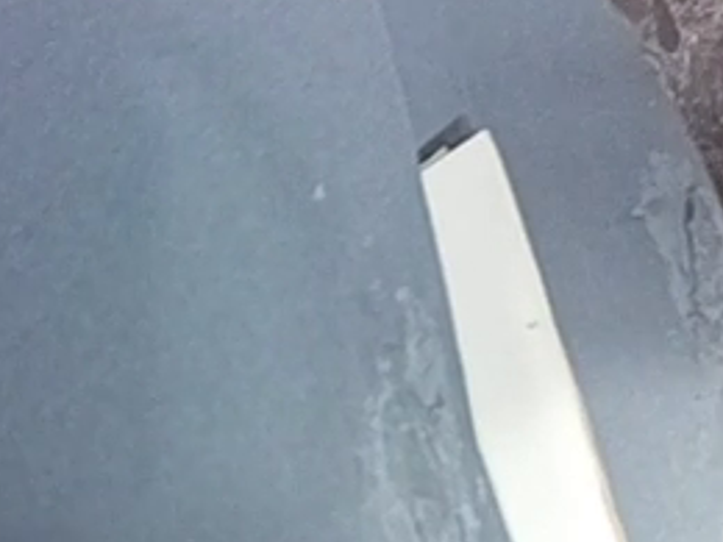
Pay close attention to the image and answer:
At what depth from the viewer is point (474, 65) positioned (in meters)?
0.165

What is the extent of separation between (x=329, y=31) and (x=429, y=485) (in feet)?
0.231

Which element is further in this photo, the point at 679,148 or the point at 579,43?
the point at 679,148

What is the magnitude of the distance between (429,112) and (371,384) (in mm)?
46

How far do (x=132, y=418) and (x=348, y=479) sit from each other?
3.8 centimetres

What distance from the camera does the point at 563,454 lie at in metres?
0.177

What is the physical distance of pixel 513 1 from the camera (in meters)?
0.177

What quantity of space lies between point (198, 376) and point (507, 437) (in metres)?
0.069

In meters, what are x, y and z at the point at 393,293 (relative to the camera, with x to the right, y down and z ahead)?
(0.005, 0.003, 0.143)

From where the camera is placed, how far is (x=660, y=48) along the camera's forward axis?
0.767 ft

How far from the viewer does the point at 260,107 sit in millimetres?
125

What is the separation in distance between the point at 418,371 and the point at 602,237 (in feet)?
0.227

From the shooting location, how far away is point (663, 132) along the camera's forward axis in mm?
229

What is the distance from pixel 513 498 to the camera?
0.164m

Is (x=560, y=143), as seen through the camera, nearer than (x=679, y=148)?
Yes

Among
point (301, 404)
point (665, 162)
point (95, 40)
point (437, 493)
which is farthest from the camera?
point (665, 162)

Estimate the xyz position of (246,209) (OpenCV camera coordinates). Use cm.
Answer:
(-1.5, -0.8, 12.2)

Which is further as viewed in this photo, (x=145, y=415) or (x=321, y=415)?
(x=321, y=415)

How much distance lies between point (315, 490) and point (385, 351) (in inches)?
0.96

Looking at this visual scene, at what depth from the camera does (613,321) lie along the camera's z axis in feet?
0.650

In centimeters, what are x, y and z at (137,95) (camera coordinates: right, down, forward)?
(-2.6, -2.1, 11.0)

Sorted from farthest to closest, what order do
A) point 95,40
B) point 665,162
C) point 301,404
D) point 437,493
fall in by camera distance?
1. point 665,162
2. point 437,493
3. point 301,404
4. point 95,40

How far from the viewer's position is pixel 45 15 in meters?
0.102
